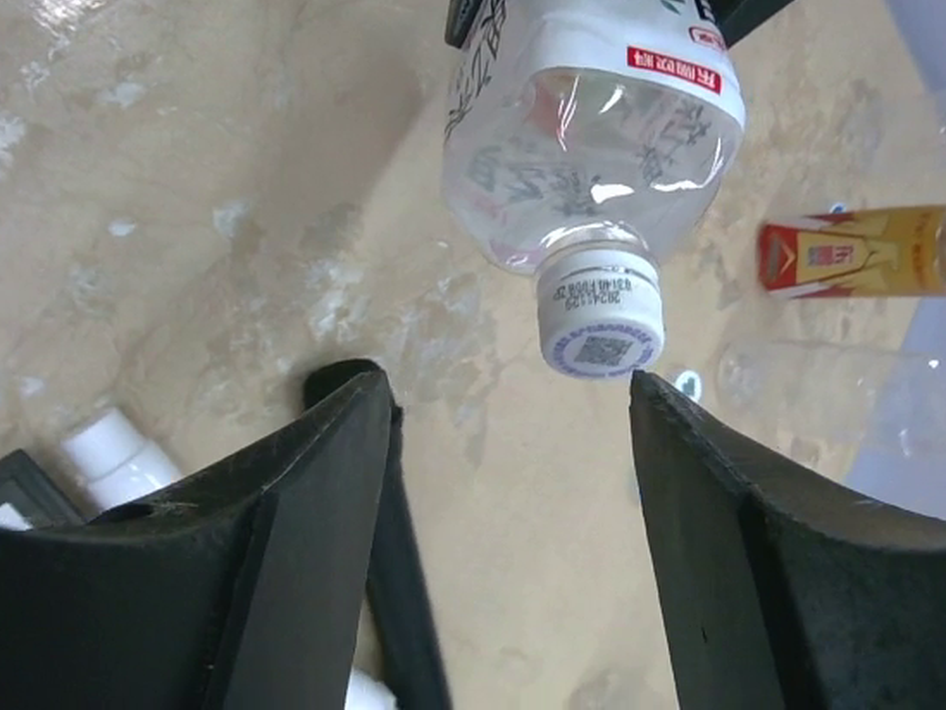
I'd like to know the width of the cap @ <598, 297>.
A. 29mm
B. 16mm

A. 29mm

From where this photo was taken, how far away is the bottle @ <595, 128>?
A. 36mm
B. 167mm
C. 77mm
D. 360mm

B. 167mm

